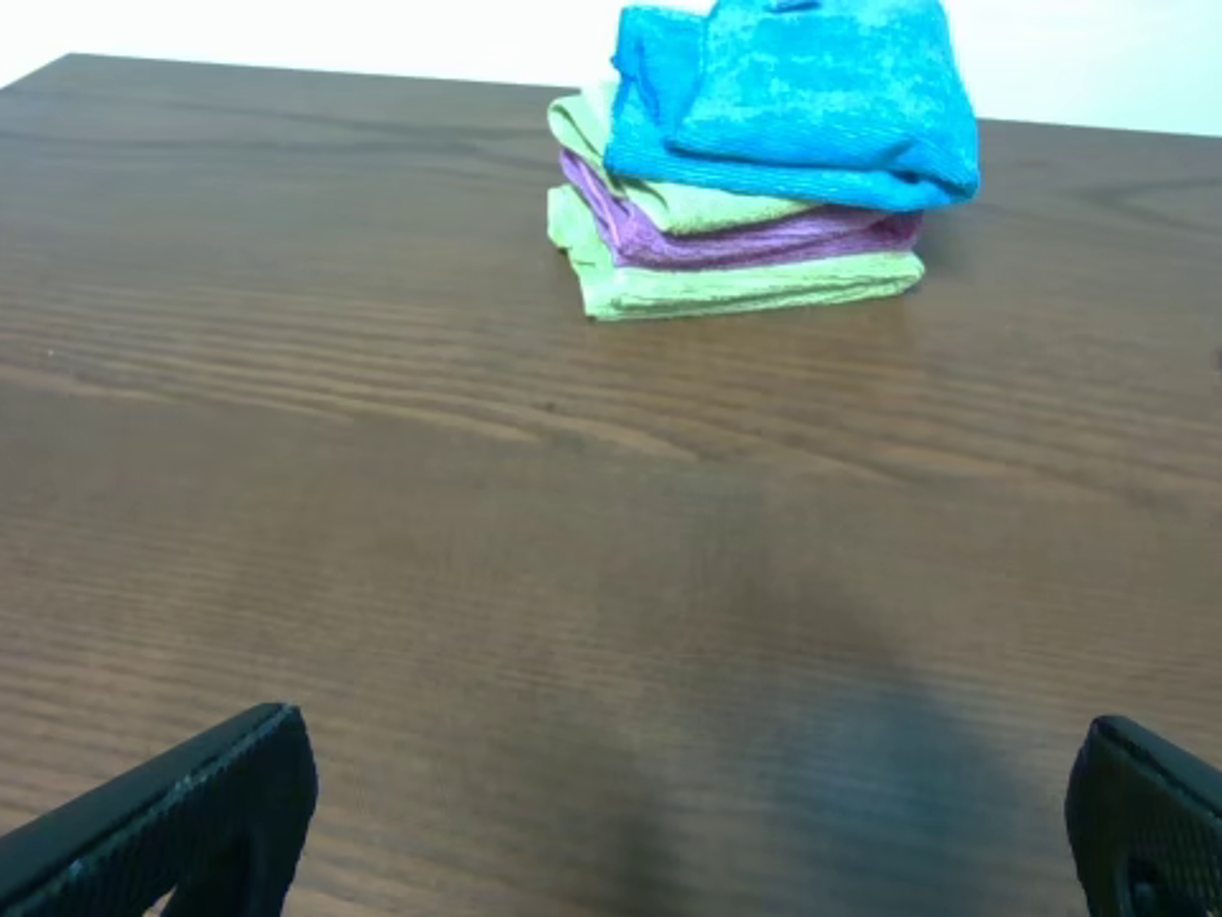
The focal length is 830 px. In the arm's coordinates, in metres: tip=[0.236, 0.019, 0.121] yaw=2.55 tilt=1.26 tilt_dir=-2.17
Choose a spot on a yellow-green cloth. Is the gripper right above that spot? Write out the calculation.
Yellow-green cloth: at (688, 212)
Where the gripper would land: below the image
Error right in the image ~ 0.002 m
Error up in the image ~ 0.263 m
Image right, in the arm's axes = (cos(yaw), sin(yaw)) = (cos(2.55), sin(2.55)) = (-0.830, 0.558)
Image up, in the arm's axes = (-sin(yaw), cos(yaw)) = (-0.558, -0.830)
Move = error right * image right + error up * image up = 0.002 * (-0.830, 0.558) + 0.263 * (-0.558, -0.830) = (-0.148, -0.217) m
New position = tip + move = (0.236, 0.019) + (-0.148, -0.217) = (0.088, -0.198) m
Length of the move = sqrt((-0.148)**2 + (-0.217)**2) = 0.263 m
Lined up (within 0.02 m)? 0.263 >= 0.02, so no
